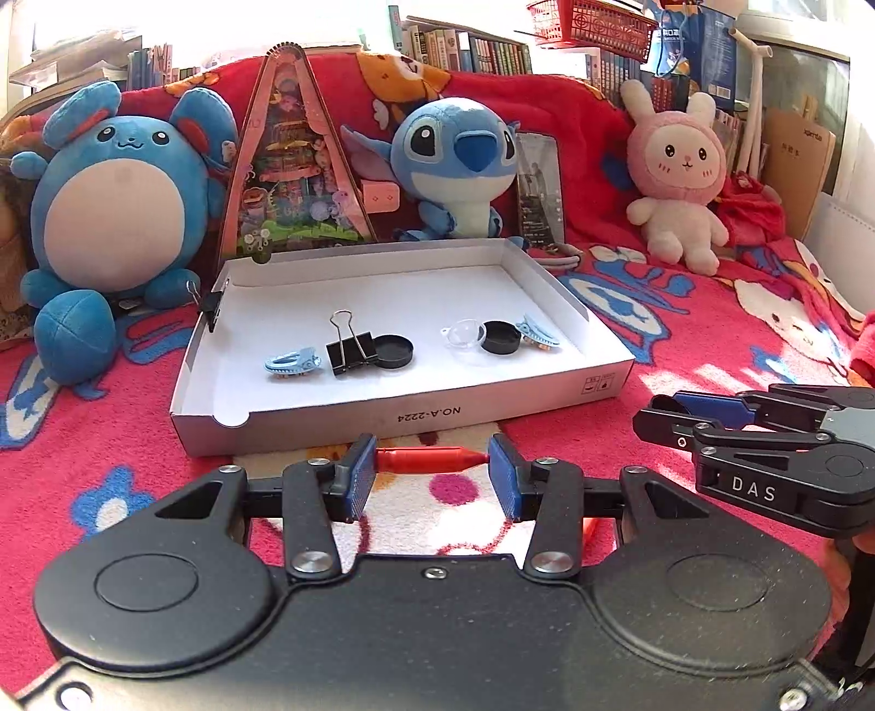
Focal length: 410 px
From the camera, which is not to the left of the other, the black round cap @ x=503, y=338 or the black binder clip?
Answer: The black round cap.
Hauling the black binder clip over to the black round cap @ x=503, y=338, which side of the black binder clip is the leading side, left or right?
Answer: Right.
